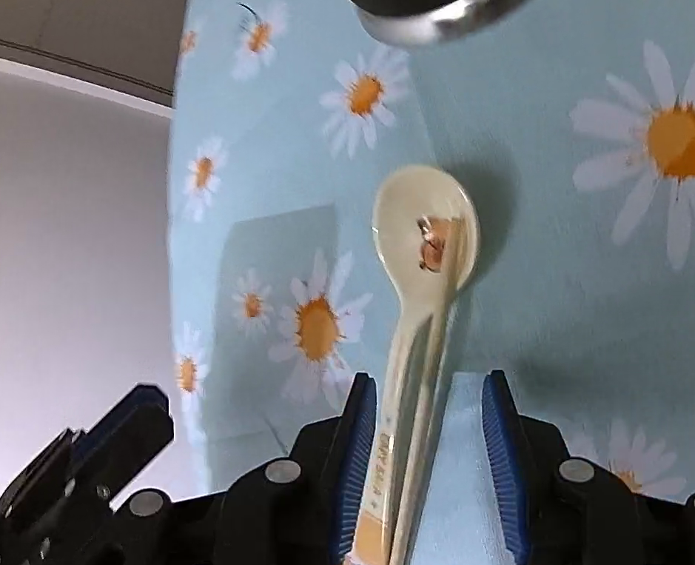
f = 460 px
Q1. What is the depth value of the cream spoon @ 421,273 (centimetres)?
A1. About 14.7 cm.

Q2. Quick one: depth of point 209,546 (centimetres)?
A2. That's 7.1 cm.

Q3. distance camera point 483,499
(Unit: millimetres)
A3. About 132 mm.

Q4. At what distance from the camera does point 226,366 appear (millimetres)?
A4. Estimated at 247 mm.

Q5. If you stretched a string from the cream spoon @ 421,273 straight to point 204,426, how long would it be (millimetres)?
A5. About 188 mm, straight-line.

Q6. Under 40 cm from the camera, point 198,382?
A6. yes

